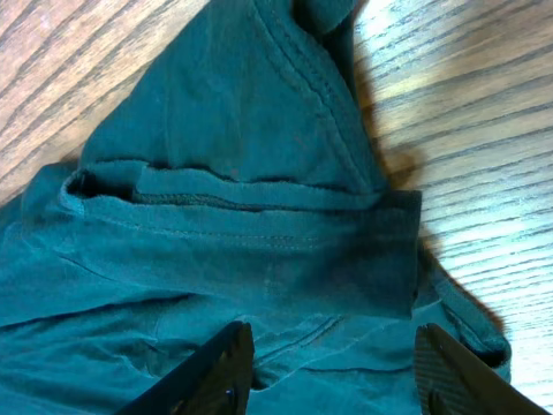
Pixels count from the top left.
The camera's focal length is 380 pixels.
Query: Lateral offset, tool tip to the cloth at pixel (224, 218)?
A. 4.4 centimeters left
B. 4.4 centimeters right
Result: A. 4.4 centimeters left
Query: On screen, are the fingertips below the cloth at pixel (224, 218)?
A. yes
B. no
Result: A. yes
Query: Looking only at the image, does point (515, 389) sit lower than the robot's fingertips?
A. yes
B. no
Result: A. yes
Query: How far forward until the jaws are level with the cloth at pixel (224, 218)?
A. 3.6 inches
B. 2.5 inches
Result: B. 2.5 inches
